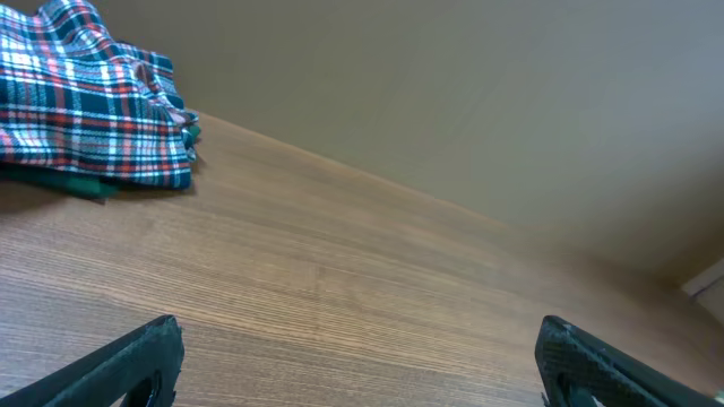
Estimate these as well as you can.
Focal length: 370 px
(1) In terms of distance to the camera, which is greater: the spot at [378, 330] or the spot at [635, 284]? Answer in a sentence.
Solution: It would be the spot at [635, 284].
(2) So is the spot at [84, 241] further from the camera than 500mm, would you say? True or false?
Solution: false
(3) Distance of the spot at [26, 144] from the lens? In millimetres, please. Answer in a sentence.
Solution: It's roughly 282mm from the lens.
(4) In this picture, how far from the camera is the spot at [104, 67]? In millimetres, please. Answer in a sentence.
Solution: It's 333mm away.
(5) Is the spot at [636, 233] less than 400mm from the camera? True or false?
Solution: false
(6) At what distance from the camera does the spot at [132, 102] appear? In millimetres, please. Tell me briefly.
Solution: 334mm from the camera.
